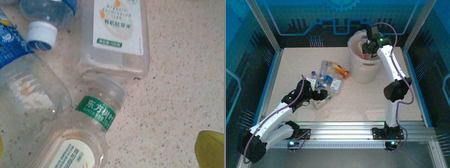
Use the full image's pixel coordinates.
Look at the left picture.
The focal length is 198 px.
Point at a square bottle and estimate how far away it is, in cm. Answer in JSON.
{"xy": [115, 22], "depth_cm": 22.4}
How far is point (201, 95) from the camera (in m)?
0.30
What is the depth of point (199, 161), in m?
0.09
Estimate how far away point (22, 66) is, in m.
0.17
